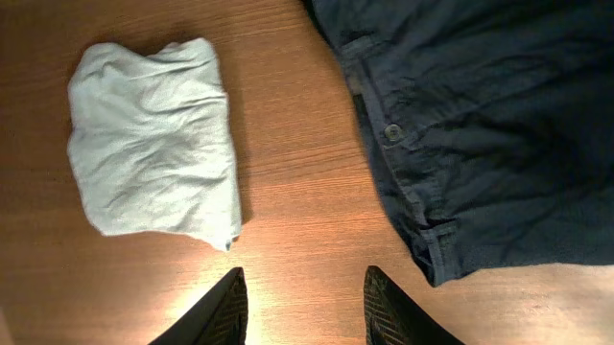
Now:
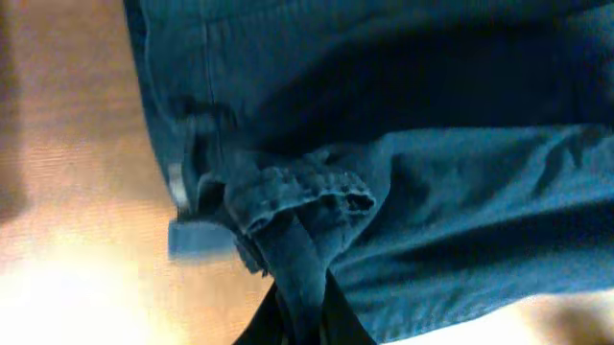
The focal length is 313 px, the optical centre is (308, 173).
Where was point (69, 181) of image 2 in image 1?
[271, 205]
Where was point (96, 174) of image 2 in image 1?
[284, 202]
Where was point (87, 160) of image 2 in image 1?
[280, 194]
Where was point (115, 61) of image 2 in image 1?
[294, 138]
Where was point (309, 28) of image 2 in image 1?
[414, 105]
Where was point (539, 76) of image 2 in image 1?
out of view
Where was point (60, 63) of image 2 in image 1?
[267, 142]
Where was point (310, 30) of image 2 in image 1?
[415, 107]
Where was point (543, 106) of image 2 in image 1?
out of view
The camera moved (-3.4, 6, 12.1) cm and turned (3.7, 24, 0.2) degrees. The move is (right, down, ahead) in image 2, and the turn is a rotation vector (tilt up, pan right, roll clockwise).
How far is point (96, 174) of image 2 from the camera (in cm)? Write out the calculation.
Same point in image 1: (284, 202)
Lens distortion: small
Without the rotation = (284, 202) rotated by (-3.7, -24, -0.2) degrees = (138, 228)
Disparity in y = 228 − 174 = 54 px
Pixels from centre = 228 − 173 = 55 px
Depth = (focal length × move down − pixels from centre × move ahead) ÷ disparity = (313 × 6 − 55 × 12.1) ÷ 54 = (1878 − 665.5) ÷ 54 = 1212.5 ÷ 54 = 22.5 cm
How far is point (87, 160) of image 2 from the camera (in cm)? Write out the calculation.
Same point in image 1: (280, 194)
Lens distortion: small
Without the rotation = (280, 194) rotated by (-3.7, -24, -0.2) degrees = (133, 220)
Disparity in y = 220 − 160 = 60 px
Pixels from centre = 220 − 173 = 47 px
Depth = (focal length × move down − pixels from centre × move ahead) ÷ disparity = (313 × 6 − 47 × 12.1) ÷ 60 = (1878 − 568.7) ÷ 60 = 1309.3 ÷ 60 = 21.8 cm
